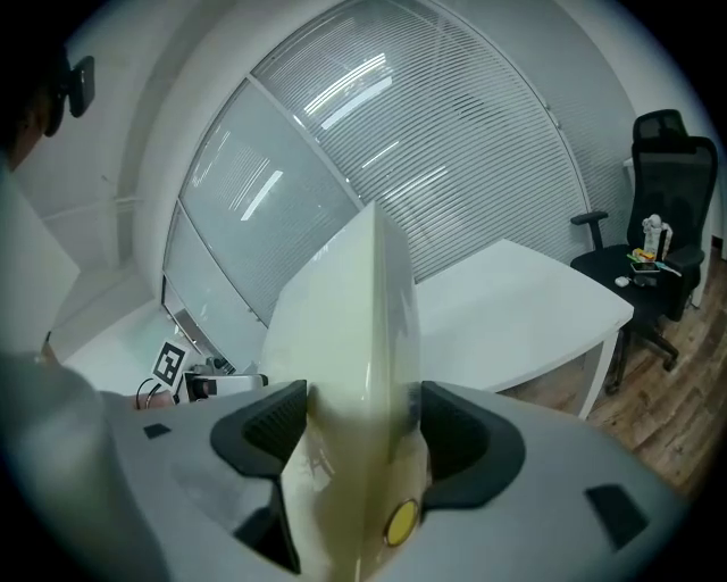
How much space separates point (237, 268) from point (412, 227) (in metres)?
1.11

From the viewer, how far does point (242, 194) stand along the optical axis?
780 mm

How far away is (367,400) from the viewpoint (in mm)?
80

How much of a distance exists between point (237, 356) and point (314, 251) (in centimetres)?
148.5

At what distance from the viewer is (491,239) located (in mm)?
640

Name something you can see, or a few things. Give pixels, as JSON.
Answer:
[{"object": "folder", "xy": [369, 318]}]

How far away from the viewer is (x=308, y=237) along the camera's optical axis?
0.82m

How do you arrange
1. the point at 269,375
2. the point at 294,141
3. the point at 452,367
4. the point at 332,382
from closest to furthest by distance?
1. the point at 332,382
2. the point at 269,375
3. the point at 452,367
4. the point at 294,141

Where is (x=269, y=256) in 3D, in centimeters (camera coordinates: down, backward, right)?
(-21.0, -90.7, -54.2)

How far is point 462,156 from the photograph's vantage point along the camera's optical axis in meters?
0.53

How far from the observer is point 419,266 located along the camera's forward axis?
2.535ft

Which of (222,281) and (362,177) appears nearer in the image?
(362,177)

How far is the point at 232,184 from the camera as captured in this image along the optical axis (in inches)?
30.03

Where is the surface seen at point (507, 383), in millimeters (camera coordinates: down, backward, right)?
(144, -207, 228)

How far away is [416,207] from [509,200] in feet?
1.37

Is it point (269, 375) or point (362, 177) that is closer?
point (269, 375)

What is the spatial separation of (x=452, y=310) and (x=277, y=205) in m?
0.91

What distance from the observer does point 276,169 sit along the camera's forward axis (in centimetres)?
69.6
